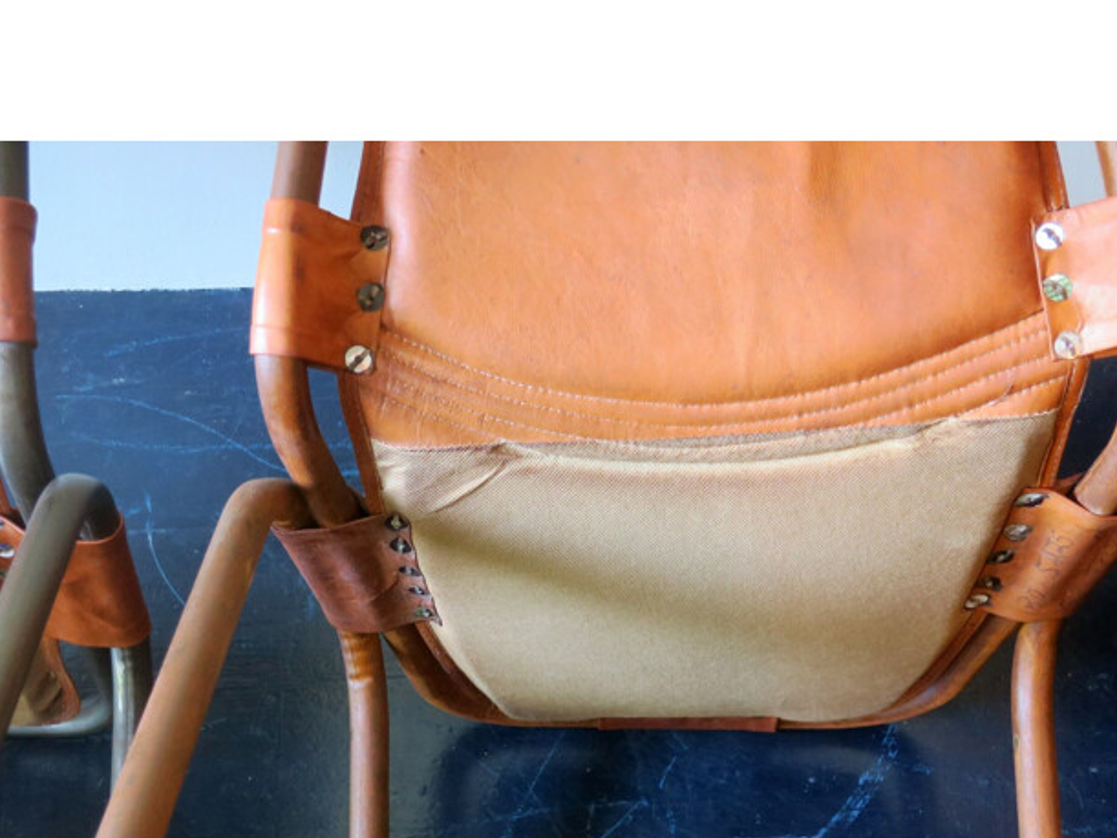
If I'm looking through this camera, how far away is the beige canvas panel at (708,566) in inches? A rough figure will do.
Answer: around 35 in
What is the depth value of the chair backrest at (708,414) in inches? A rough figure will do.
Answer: around 32 in
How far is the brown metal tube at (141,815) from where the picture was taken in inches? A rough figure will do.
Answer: around 29 in
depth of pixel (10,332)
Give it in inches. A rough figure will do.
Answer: around 33 in
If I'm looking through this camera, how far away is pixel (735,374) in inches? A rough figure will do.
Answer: around 32 in
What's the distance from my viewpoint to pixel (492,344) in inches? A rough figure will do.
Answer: around 32 in
